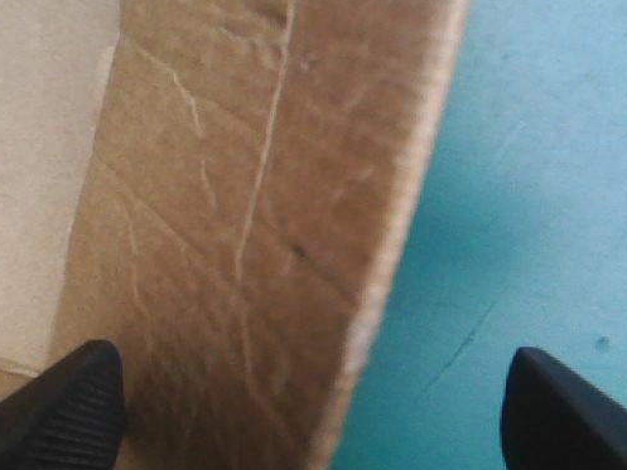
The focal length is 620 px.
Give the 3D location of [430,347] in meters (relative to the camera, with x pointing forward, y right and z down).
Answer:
(0.190, 0.035, 0.034)

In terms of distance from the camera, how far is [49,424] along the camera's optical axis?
0.299ft

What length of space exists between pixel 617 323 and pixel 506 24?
0.089 metres

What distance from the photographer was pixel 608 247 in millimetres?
176

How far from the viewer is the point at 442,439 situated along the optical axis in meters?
0.196

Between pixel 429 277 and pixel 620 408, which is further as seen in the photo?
pixel 429 277

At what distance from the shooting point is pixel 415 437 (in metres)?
0.197

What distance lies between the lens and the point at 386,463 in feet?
0.657

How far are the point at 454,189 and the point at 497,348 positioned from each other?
1.94 inches

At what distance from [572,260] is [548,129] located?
3.8 centimetres

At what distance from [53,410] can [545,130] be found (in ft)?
0.461

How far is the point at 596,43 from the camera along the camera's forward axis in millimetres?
167

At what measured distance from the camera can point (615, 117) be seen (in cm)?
16.9

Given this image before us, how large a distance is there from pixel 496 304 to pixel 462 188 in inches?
1.41

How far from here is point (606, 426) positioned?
90 millimetres

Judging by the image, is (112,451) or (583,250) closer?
(112,451)

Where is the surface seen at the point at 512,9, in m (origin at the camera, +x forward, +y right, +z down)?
(0.168, 0.053, -0.061)

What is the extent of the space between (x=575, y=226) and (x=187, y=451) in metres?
0.123

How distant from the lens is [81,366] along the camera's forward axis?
0.104m

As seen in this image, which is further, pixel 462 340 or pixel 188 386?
pixel 462 340

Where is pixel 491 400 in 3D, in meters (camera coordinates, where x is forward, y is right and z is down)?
(0.191, 0.054, 0.050)
